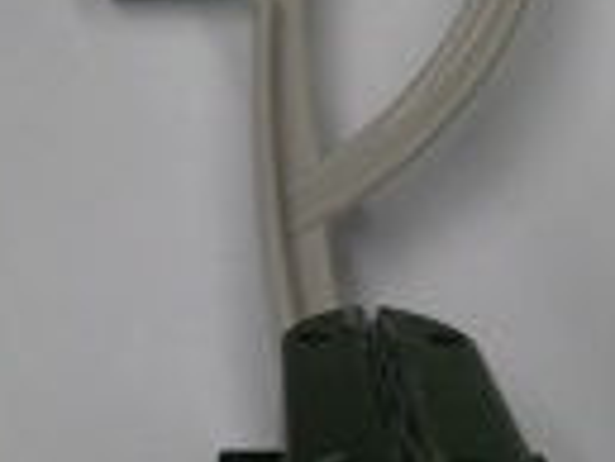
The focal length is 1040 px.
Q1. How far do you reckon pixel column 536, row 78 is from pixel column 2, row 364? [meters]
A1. About 0.101 meters apart.

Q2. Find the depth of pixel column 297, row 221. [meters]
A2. It's 0.160 meters away.

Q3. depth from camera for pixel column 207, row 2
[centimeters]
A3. Pixel column 207, row 2 sits about 19.6 centimeters away.

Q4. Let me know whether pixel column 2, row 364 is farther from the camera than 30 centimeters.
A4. No.

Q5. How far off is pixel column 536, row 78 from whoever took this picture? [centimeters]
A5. About 18.1 centimeters.

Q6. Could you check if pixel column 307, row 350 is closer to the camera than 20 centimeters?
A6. Yes.

